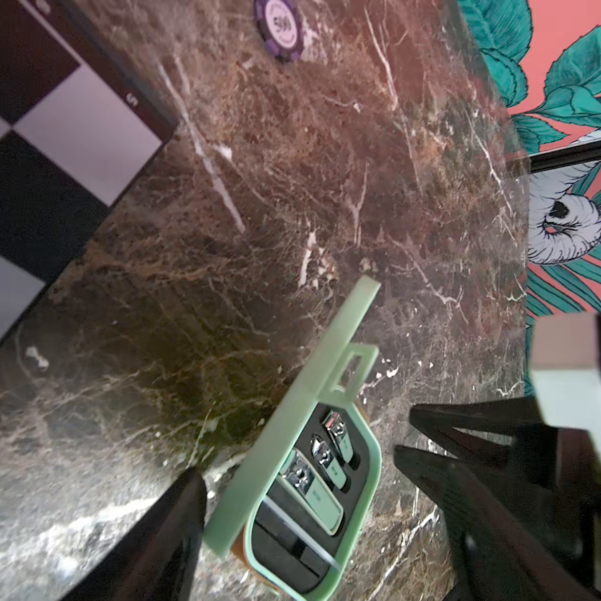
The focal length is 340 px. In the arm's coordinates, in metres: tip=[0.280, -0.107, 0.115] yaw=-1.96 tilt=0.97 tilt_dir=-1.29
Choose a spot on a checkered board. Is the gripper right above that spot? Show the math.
Checkered board: at (5, 130)
Spot straight below the gripper: (165, 415)
Gap right in the image ≈ -0.064 m
Gap up in the image ≈ 0.096 m
Image right, in the arm's axes = (cos(yaw), sin(yaw)) = (cos(-1.96), sin(-1.96)) = (-0.379, -0.925)
Image up, in the arm's axes = (-sin(yaw), cos(yaw)) = (0.925, -0.379)
Move = gap right × image right + gap up × image up = -0.064 × (-0.379, -0.925) + 0.096 × (0.925, -0.379) = (0.113, 0.023) m
Target = tip + move = (0.280, -0.107) + (0.113, 0.023) = (0.393, -0.084) m
Distance to move = √(0.113² + 0.023²) = 0.115 m
Lined up (within 0.02 m)? 0.115 ≥ 0.02, so no
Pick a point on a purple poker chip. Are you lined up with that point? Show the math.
Purple poker chip: at (289, 30)
Spot straight below the gripper: (165, 415)
Gap right in the image ≈ 0.068 m
Gap up in the image ≈ 0.220 m
Image right, in the arm's axes = (cos(yaw), sin(yaw)) = (cos(-1.96), sin(-1.96)) = (-0.379, -0.925)
Image up, in the arm's axes = (-sin(yaw), cos(yaw)) = (0.925, -0.379)
Move = gap right × image right + gap up × image up = 0.068 × (-0.379, -0.925) + 0.220 × (0.925, -0.379) = (0.178, -0.146) m
Target = tip + move = (0.280, -0.107) + (0.178, -0.146) = (0.458, -0.253) m
Distance to move = √(0.178² + (-0.146)²) = 0.230 m
Lined up (within 0.02 m)? 0.230 ≥ 0.02, so no
